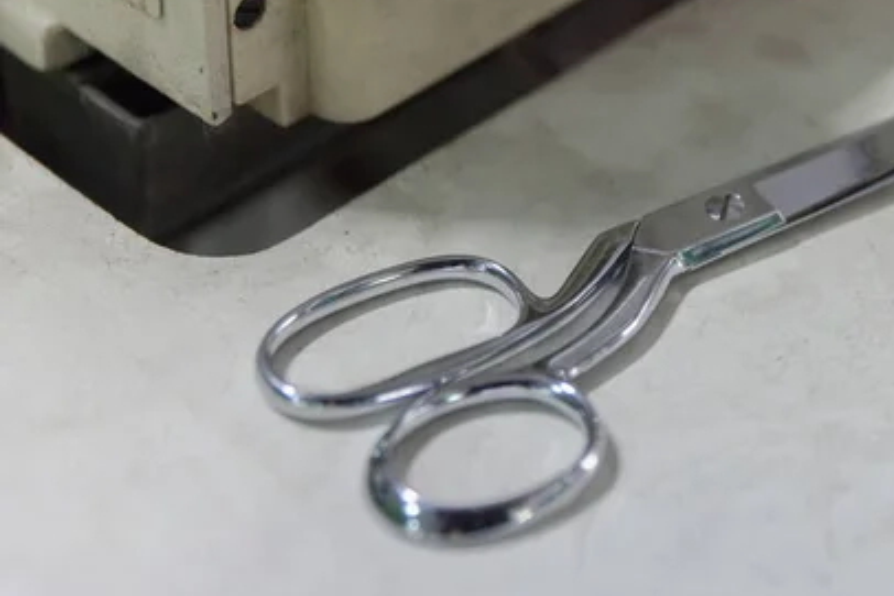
longest side of the large finger hole at (395, 335) = 5.2 centimeters
the large finger hole at (395, 335) to the scissors at (608, 302) straight line = 4.7 centimeters
lens-to-scissors distance = 52.3 centimeters
